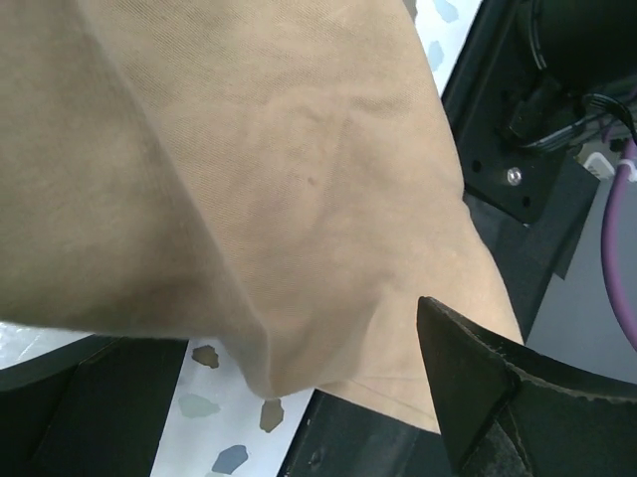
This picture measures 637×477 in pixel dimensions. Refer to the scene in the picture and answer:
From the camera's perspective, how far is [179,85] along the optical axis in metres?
0.146

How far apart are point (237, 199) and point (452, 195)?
103mm

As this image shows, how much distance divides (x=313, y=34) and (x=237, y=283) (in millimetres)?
110

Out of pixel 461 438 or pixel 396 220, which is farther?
pixel 396 220

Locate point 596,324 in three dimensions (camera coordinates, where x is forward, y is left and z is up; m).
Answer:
(0.255, -0.181, -0.055)

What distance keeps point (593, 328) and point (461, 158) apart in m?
0.159

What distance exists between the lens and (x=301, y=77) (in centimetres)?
16.3

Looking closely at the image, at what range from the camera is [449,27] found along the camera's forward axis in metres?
0.197

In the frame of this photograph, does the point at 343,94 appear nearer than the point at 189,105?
No

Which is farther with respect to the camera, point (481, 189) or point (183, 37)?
point (481, 189)

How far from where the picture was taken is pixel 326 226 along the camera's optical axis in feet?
0.557

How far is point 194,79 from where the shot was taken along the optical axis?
149 millimetres

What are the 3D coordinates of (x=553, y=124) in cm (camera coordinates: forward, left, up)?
(20.7, -12.3, 6.3)

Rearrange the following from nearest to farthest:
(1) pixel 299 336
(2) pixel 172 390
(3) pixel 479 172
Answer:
(2) pixel 172 390, (1) pixel 299 336, (3) pixel 479 172

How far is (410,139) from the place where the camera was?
0.180m

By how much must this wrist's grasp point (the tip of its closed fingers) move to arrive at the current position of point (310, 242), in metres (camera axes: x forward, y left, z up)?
(0.019, -0.002, 0.024)

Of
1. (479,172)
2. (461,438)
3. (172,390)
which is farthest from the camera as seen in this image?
(479,172)

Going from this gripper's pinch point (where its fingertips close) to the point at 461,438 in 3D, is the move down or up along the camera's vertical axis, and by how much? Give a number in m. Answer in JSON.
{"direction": "down", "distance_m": 0.030}

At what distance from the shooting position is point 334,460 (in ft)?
0.611

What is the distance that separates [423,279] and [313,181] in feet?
0.236

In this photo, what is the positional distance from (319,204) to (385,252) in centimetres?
3.9

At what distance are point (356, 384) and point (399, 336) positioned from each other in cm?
3.0

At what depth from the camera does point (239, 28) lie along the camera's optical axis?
0.503ft

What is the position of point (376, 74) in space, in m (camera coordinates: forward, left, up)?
(0.175, -0.023, 0.076)

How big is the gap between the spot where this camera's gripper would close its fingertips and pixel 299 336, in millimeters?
21

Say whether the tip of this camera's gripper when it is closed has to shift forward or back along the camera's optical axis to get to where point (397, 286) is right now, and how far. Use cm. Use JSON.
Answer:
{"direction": "forward", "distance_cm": 3.5}

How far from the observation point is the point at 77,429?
0.080m
